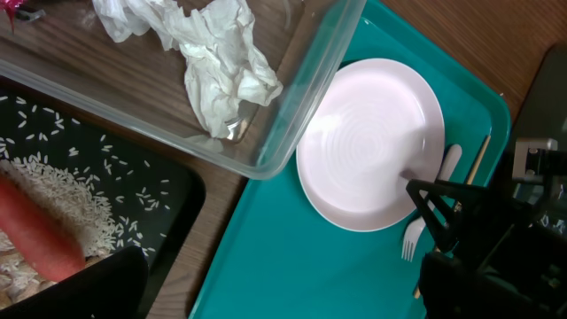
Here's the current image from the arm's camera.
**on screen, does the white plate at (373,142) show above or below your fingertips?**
above

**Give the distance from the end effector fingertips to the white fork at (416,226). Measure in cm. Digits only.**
32.0

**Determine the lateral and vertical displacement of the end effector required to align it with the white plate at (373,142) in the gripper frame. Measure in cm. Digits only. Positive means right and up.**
10.1, -5.3

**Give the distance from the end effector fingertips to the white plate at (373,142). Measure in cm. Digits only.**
26.0

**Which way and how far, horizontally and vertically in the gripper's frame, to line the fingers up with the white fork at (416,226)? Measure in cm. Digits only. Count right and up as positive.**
16.8, -16.2

